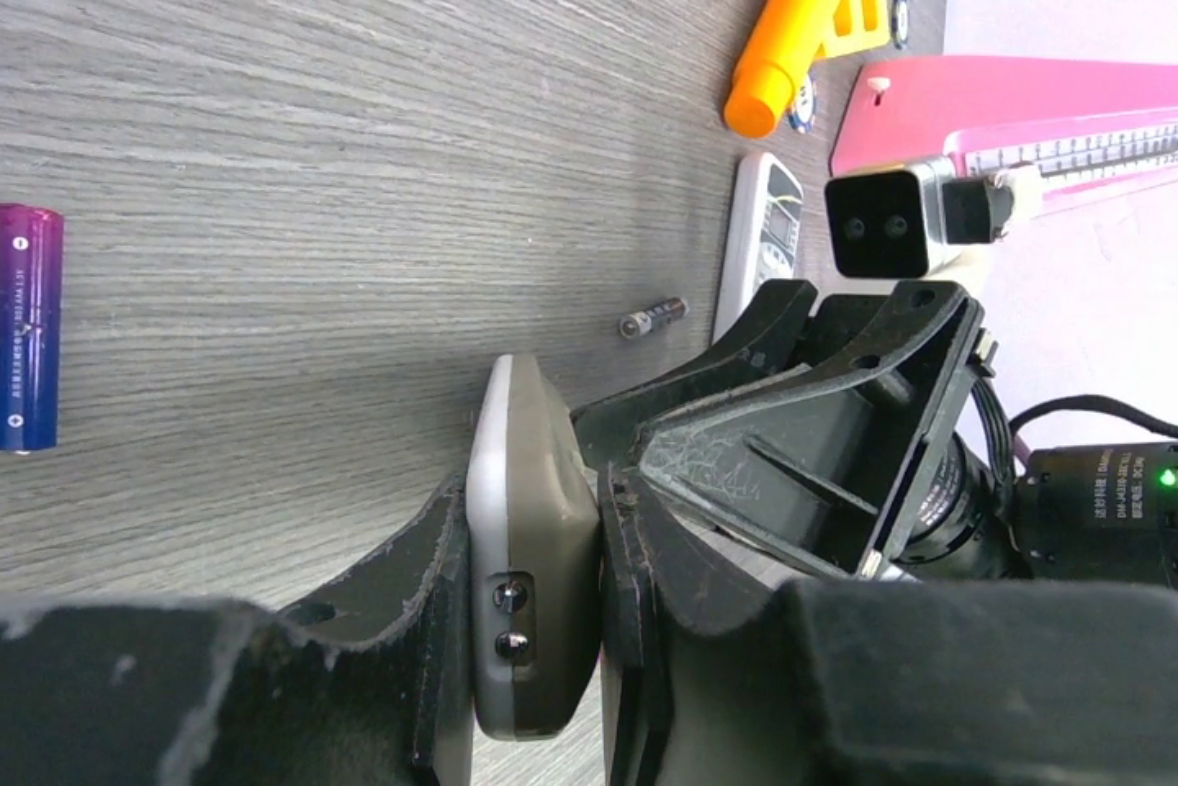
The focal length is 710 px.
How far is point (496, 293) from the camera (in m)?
0.227
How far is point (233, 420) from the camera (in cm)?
16.3
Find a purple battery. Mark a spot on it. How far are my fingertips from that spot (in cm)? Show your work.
Where the fingertips would meet: pixel (549, 482), depth ~ 14.9 cm
Purple battery: pixel (26, 228), depth ~ 12.3 cm
Ahead = object depth - fingertip depth = 12.3 - 14.9 = -2.6 cm
Right of the fingertips ~ -9.2 cm
Down from the fingertips ~ -4.8 cm
Straight-line distance = sqrt(ahead**2 + right**2 + down**2) = sqrt((-2.6)**2 + (-9.2)**2 + (-4.8)**2) = 10.7 cm
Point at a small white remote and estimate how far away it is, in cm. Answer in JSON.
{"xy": [769, 197], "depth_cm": 34.7}
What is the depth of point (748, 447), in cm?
19.9
